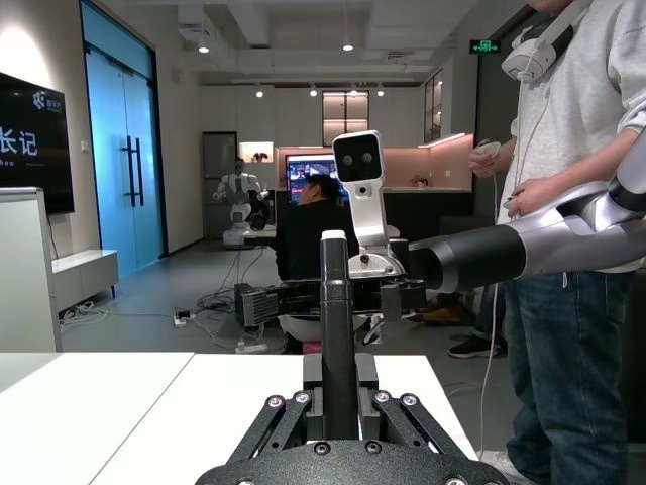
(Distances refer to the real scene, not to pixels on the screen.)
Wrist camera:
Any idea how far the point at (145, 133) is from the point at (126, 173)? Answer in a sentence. As the crow flies, the point at (145, 133) to the point at (126, 173) is 68 cm.
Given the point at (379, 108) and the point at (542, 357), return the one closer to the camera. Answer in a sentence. In the comparison between the point at (379, 108) and the point at (542, 357), the closer to the camera is the point at (542, 357).
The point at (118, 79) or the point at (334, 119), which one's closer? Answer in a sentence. Between the point at (334, 119) and the point at (118, 79), the one closer to the camera is the point at (118, 79).
